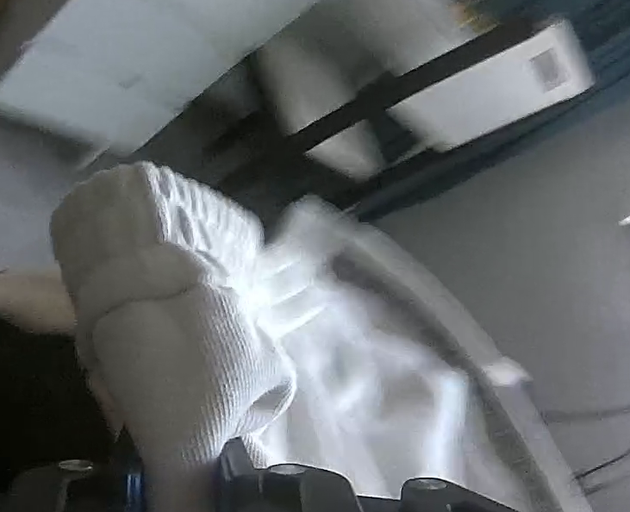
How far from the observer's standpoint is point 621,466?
5.487ft

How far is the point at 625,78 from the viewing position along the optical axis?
182.0cm

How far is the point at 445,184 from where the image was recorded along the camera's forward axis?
6.791 ft

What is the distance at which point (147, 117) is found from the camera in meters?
1.345

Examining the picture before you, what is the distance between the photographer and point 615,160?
185.6 centimetres

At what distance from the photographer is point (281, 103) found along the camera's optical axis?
1.339 meters

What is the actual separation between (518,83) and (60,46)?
97.6 centimetres

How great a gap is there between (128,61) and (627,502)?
1.751 m

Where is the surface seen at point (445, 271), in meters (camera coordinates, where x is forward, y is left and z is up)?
(2.031, -0.419, -0.045)

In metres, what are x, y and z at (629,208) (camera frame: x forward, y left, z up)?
(1.821, -0.984, 0.154)

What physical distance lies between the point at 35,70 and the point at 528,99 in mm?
1101

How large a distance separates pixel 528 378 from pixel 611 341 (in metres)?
0.280

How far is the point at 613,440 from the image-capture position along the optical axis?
5.558 ft

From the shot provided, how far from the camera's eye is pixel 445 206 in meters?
2.077

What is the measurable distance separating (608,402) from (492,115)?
903 millimetres

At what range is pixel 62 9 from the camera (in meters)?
0.994

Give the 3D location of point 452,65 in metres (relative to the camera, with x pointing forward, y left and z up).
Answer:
(1.197, -0.276, 0.367)
